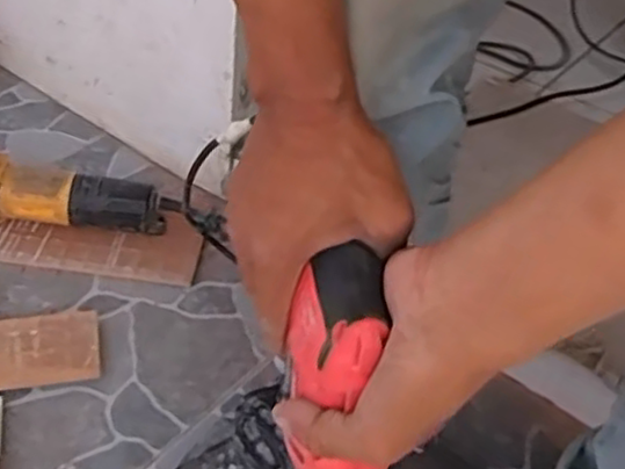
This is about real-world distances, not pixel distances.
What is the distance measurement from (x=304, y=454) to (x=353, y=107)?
0.191 m

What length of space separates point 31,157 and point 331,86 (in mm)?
709

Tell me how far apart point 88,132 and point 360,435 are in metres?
0.763

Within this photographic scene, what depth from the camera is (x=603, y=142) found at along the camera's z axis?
12.16 inches

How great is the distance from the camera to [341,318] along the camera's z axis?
1.273 ft

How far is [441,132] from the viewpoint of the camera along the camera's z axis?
450mm

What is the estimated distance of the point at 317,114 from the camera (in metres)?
0.385

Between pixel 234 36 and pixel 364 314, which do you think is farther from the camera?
pixel 234 36

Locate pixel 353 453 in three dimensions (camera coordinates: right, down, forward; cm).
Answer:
(1.7, 10.0, 37.9)

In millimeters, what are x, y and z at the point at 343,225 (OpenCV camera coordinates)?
(14, -5, 397)

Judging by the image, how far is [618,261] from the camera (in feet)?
0.996

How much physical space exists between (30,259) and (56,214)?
56mm

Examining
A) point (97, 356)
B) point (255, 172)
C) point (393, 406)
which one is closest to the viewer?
point (393, 406)

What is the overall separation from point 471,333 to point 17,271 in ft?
2.021

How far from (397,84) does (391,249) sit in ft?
0.304

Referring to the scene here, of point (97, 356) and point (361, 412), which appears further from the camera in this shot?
point (97, 356)

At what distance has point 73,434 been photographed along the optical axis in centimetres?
69.1

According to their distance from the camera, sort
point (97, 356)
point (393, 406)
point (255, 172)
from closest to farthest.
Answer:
point (393, 406) < point (255, 172) < point (97, 356)

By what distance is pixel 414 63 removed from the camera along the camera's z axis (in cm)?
43.6

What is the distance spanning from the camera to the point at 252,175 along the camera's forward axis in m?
0.409

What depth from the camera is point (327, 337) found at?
1.280 feet

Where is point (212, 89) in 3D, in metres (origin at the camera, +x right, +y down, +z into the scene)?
(-0.112, -0.161, 0.863)
